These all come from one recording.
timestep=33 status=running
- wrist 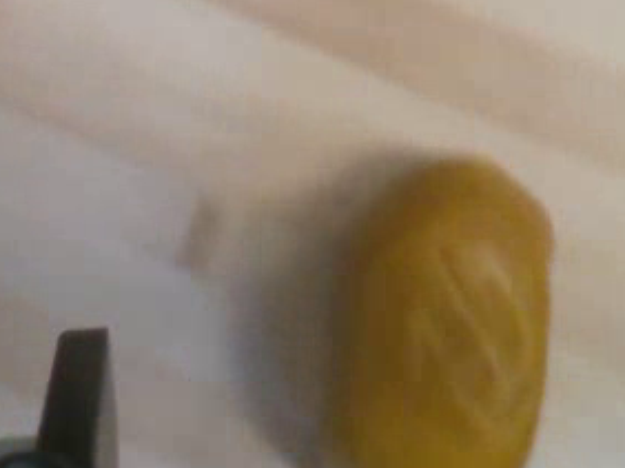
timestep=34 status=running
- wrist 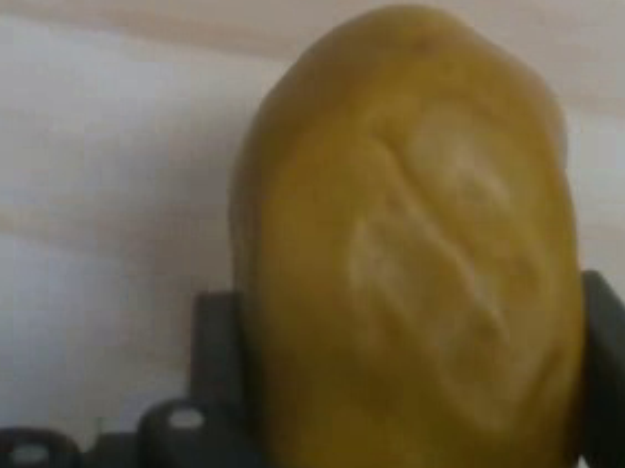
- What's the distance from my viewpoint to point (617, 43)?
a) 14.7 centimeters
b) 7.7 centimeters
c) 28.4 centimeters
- c)
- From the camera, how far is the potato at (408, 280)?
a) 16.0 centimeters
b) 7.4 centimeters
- a)
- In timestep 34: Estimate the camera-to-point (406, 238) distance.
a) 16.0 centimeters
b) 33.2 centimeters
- a)
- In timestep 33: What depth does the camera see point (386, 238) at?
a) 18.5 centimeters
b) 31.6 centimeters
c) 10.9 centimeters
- b)
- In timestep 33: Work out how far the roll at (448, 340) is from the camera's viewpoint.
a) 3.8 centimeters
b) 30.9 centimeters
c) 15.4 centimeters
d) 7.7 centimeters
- b)
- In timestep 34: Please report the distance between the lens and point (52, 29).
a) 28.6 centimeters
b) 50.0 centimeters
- a)
